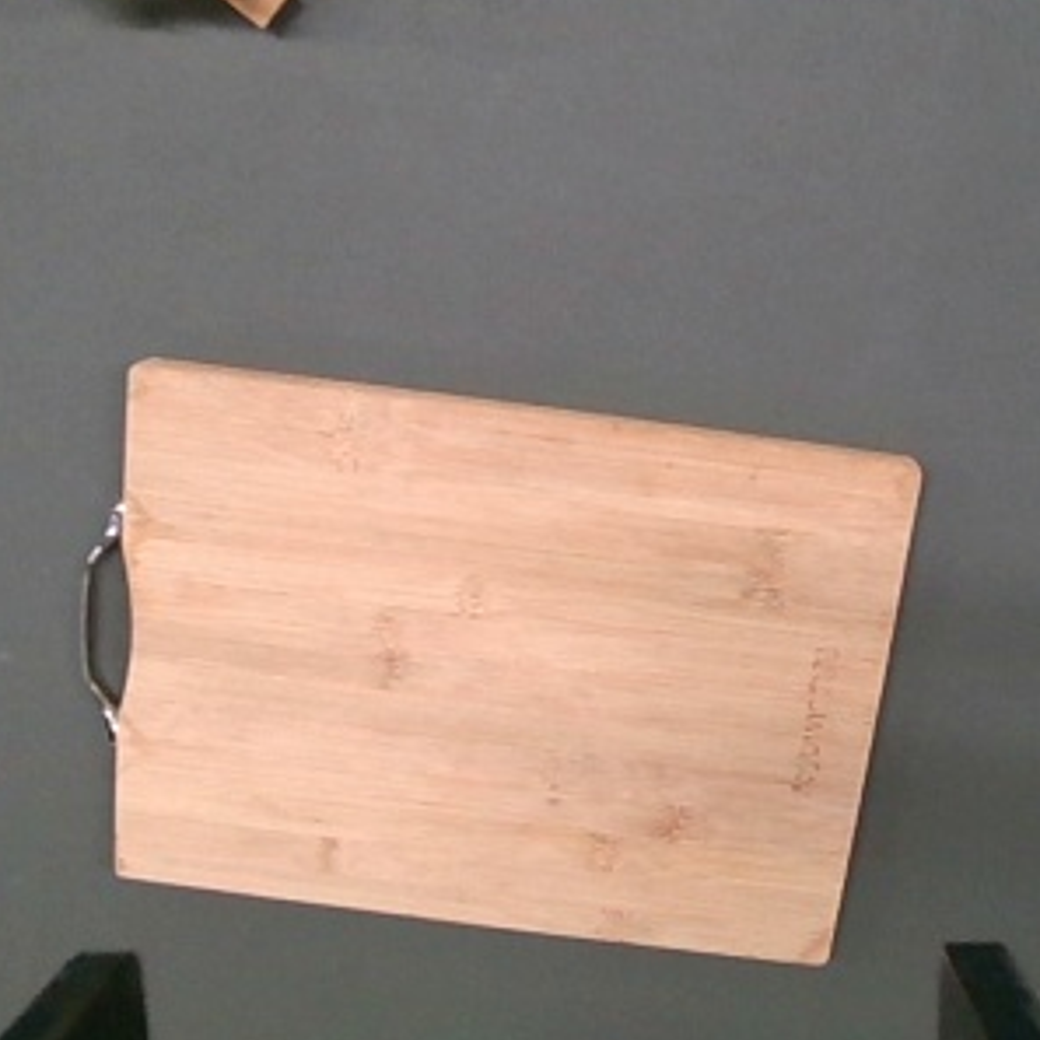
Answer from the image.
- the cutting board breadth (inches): 12.7
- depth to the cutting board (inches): 23.1
